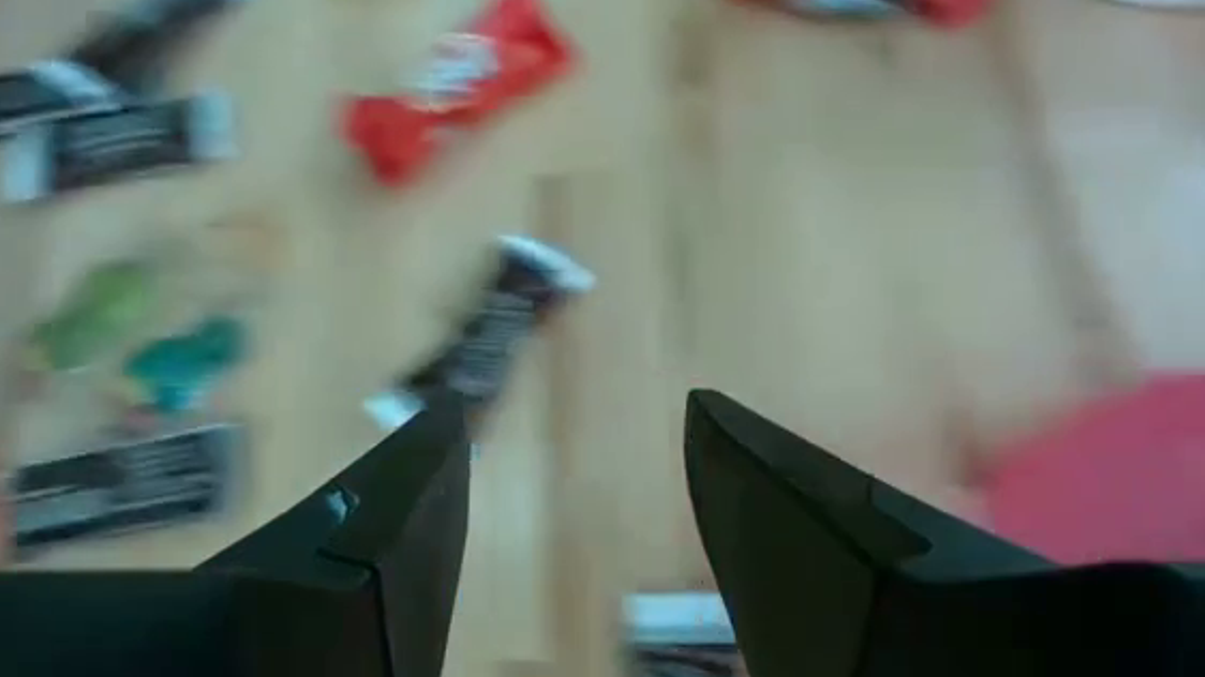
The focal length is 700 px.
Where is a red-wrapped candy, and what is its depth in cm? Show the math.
Location: (496, 58)
Edges: (359, 149), (548, 19)
Span in pixels = √((548 - 359)² + (149 - 19)²) = 229 px
True span ≈ 8.1 cm
Depth = focal length × true span / span in pixels = 700 × 8.1 / 229 = 24.8 cm
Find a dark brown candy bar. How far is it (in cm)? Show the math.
Location: (91, 151)
Edges: (109, 112), (124, 176)
Span in pixels = √((124 - 109)² + (176 - 112)²) = 66 px
True span ≈ 2.5 cm
Depth = focal length × true span / span in pixels = 700 × 2.5 / 66 = 26.5 cm
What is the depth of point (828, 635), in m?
0.068
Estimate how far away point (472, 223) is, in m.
0.241
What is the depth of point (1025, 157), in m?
0.231
